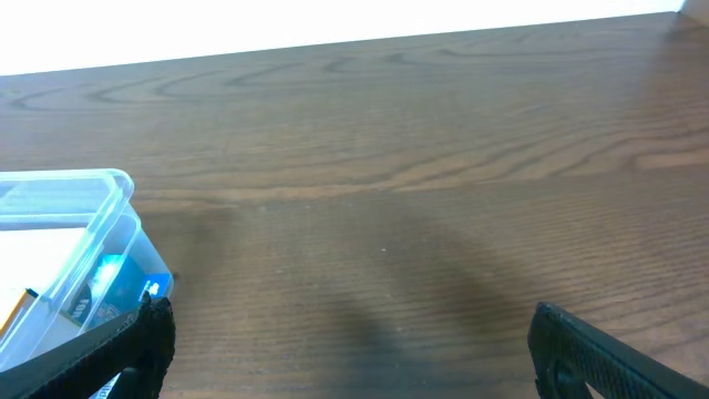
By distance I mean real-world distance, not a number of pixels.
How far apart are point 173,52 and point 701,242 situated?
0.663 m

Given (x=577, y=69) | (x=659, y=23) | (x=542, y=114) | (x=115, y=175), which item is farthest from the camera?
(x=659, y=23)

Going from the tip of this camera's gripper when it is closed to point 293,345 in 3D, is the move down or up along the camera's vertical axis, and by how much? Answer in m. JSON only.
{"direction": "down", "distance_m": 0.060}

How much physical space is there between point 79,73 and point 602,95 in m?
0.723

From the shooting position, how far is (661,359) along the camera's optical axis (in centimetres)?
20.8

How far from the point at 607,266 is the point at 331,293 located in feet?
0.645

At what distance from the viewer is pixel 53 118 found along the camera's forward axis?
0.458 metres

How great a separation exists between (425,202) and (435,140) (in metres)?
0.089

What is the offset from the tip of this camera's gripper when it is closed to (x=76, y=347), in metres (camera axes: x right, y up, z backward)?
(-0.050, 0.007, 0.029)

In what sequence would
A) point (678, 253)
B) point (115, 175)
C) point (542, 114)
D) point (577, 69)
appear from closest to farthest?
point (115, 175), point (678, 253), point (542, 114), point (577, 69)

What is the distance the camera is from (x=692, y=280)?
9.45 inches

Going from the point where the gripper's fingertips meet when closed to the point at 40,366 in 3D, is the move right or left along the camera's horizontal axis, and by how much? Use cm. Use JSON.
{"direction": "left", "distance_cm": 5.1}

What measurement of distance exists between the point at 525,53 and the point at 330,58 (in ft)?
0.890

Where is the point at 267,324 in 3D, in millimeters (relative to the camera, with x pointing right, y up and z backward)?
(-56, -85, -241)

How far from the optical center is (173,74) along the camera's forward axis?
522 millimetres

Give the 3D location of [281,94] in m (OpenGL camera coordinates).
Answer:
(-0.088, 0.132, -0.458)

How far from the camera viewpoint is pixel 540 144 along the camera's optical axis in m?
0.352

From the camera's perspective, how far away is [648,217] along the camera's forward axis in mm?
280

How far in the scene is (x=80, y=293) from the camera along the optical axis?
0.676 ft

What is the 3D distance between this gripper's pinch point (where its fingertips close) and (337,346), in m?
0.145

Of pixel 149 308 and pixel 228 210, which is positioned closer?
pixel 149 308

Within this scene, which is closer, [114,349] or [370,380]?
[114,349]

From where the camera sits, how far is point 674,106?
0.380 metres

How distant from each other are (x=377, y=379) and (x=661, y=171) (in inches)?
12.15

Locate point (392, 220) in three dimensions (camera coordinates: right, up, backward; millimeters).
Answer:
(34, -18, -297)

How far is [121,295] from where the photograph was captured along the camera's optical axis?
237 mm
